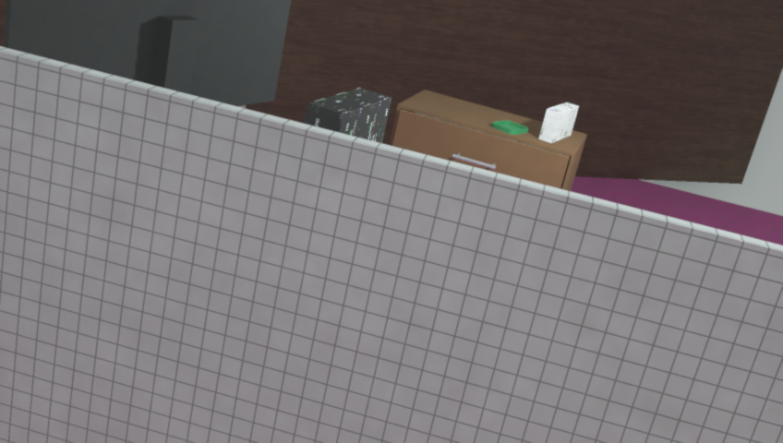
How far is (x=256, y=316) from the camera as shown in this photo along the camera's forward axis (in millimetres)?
1020

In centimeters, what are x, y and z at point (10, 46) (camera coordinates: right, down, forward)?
(-46.5, -21.3, 117.0)

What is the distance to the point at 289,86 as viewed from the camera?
4635mm

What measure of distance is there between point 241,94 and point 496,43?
3.652m

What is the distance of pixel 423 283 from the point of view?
3.189 feet

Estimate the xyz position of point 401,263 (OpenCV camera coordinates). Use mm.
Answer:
(10, 42, 970)

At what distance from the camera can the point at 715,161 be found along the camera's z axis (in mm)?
6201

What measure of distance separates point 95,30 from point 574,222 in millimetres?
717

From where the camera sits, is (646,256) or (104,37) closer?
(646,256)

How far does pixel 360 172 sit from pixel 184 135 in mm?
185

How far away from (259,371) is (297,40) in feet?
12.065

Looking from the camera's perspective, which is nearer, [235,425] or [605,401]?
[605,401]

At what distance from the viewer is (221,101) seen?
5.084ft

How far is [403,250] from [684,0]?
504.8 centimetres

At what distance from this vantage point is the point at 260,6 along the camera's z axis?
155.1cm

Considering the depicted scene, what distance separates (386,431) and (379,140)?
1.947 feet

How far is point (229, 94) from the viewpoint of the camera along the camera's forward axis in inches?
61.49

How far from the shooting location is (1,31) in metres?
3.952

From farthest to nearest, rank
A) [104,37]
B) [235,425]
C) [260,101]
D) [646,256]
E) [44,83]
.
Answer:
[260,101] > [104,37] > [235,425] > [44,83] > [646,256]

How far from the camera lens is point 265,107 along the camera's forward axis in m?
4.623

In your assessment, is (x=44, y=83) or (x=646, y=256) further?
(x=44, y=83)

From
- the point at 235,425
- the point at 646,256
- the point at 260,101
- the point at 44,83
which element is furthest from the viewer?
the point at 260,101

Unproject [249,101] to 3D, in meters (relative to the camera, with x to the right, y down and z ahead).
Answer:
(-0.239, -0.201, 1.615)
